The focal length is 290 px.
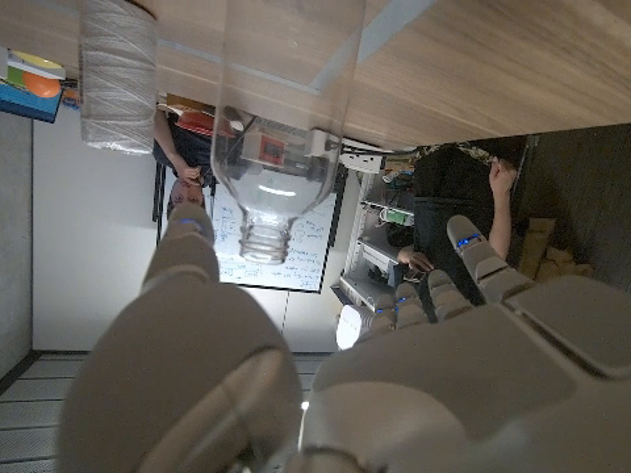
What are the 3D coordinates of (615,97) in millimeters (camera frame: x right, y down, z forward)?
(212, -89, 197)

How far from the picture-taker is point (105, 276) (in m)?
2.150

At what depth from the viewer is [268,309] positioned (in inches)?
97.15

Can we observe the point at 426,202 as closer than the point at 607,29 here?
No

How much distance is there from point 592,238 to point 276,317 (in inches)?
83.04

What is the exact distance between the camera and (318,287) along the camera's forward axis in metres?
2.323

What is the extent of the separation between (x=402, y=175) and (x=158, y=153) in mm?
1376

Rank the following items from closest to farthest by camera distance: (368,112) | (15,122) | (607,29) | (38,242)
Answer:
1. (607,29)
2. (368,112)
3. (15,122)
4. (38,242)

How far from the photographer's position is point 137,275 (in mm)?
2197

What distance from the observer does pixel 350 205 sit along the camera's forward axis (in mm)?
2452

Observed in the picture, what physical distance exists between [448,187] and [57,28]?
126.6 cm

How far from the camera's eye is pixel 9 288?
1841 mm

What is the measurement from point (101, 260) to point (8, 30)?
6.911 feet

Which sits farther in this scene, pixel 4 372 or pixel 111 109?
pixel 4 372

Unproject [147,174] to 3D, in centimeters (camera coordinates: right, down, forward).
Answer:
(-114.9, -39.1, 210.4)

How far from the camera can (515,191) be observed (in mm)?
1573

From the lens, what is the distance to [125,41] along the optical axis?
0.231 m

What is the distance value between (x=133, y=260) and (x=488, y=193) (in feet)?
7.520

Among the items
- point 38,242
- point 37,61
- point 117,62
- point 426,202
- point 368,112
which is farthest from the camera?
point 38,242

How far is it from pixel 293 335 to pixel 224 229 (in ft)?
3.630

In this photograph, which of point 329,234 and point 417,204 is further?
point 329,234

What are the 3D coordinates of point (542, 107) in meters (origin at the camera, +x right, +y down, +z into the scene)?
(0.191, -0.100, 0.239)

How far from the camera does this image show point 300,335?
260.0 centimetres
